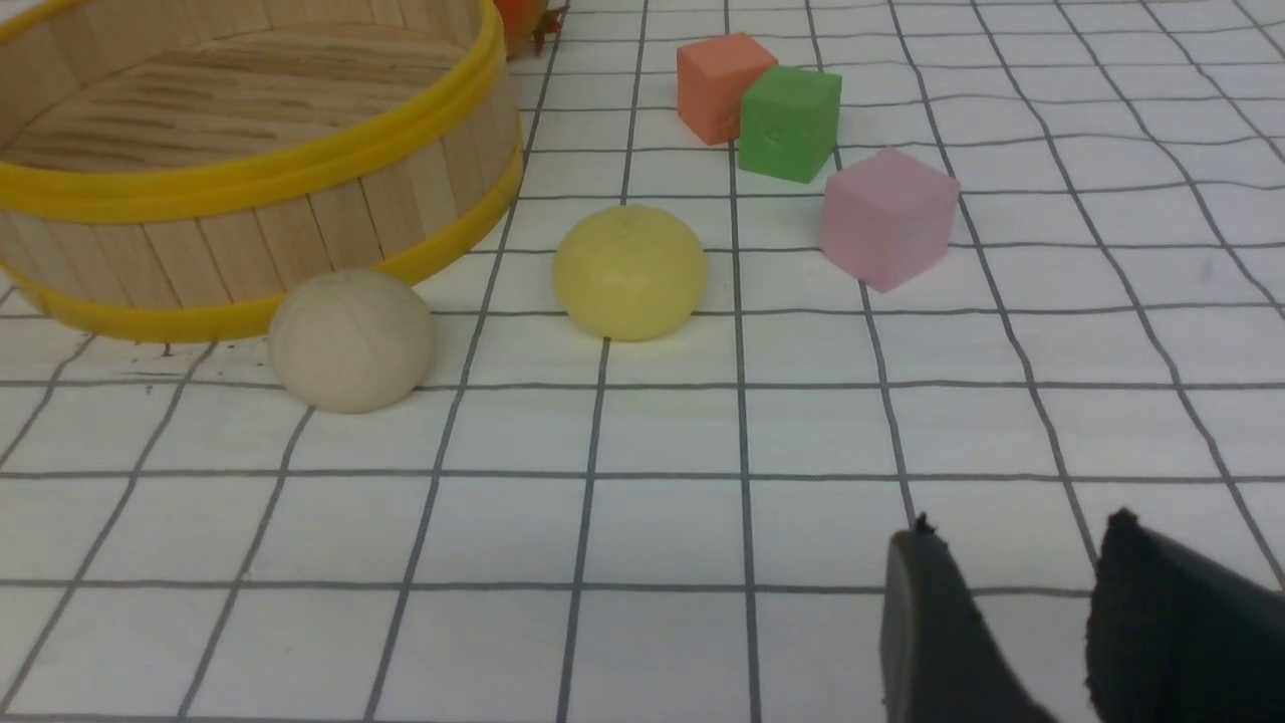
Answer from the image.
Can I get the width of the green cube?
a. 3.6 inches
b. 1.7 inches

b.

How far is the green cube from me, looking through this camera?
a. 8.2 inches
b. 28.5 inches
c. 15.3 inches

c.

